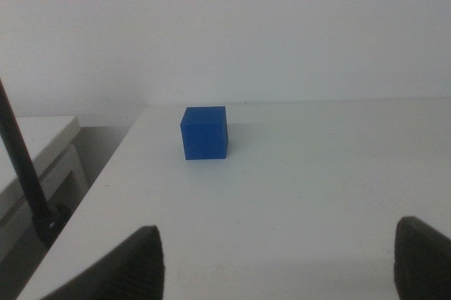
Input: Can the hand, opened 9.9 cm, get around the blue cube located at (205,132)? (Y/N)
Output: Y
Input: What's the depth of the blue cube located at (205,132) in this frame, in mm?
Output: 471 mm
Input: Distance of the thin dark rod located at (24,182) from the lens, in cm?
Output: 45.0 cm
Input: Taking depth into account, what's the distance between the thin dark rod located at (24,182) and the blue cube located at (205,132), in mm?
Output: 217 mm
